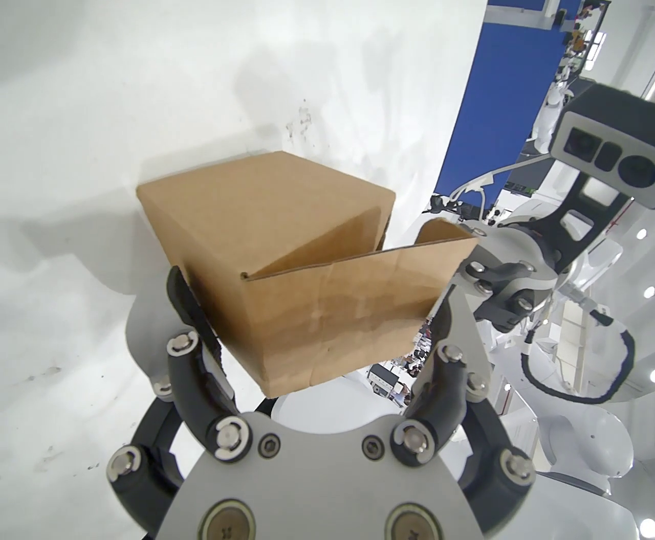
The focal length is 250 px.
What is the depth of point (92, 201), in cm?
9.0
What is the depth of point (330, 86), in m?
0.162
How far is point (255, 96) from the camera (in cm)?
12.3
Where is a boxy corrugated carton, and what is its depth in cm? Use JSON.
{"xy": [266, 214], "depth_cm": 8.6}
